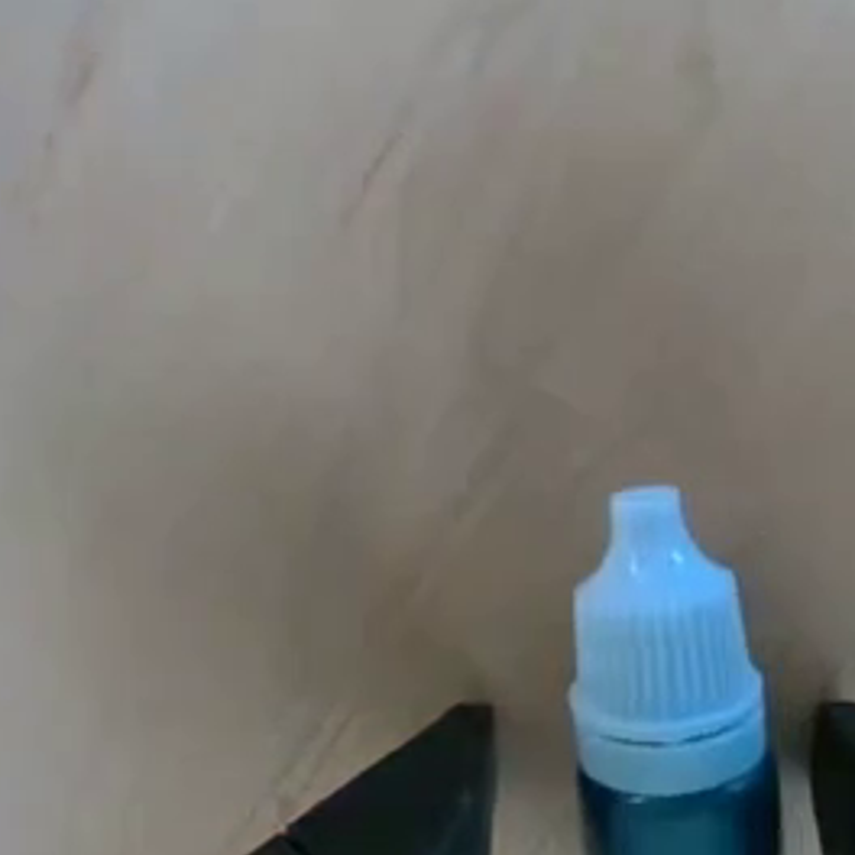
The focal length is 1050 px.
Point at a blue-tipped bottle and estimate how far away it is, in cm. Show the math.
Location: (665, 697)
Edge pixels: (580, 759), (766, 739)
Span in the image = sqrt((766 - 580)^2 + (759 - 739)^2) = 187 px
True span ≈ 1.9 cm
Depth = focal length * true span / span in the image = 1050 * 1.9 / 187 = 10.7 cm
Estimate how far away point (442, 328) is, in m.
0.105
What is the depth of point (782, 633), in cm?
11.6
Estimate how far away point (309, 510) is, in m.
0.109
